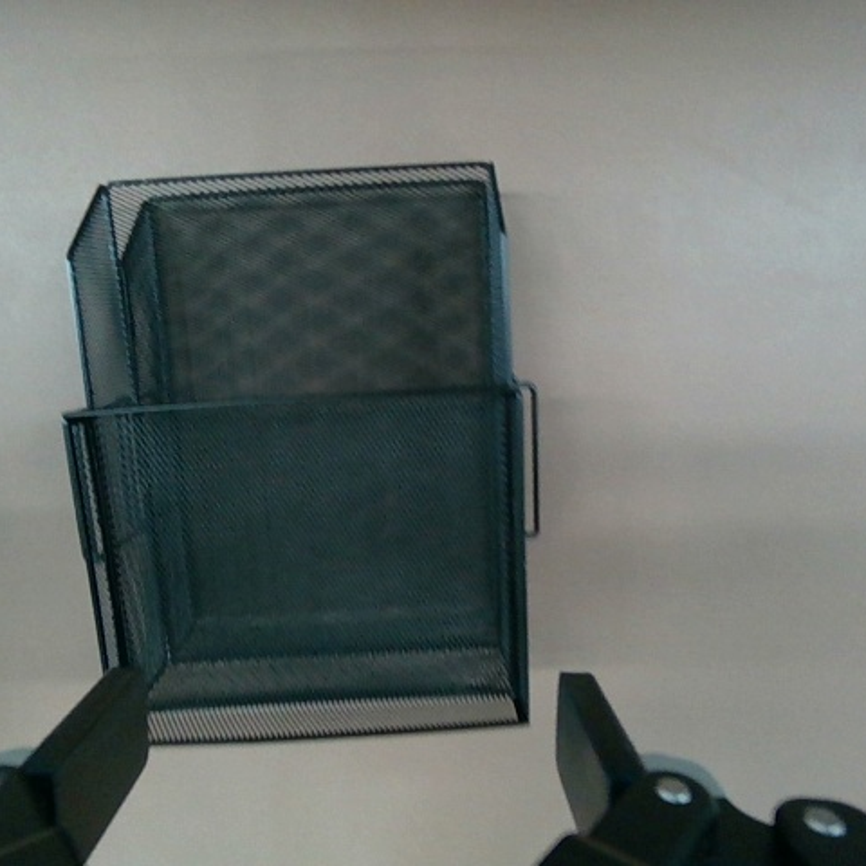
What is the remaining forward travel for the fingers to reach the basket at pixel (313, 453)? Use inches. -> 14.3
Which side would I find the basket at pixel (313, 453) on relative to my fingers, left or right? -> left
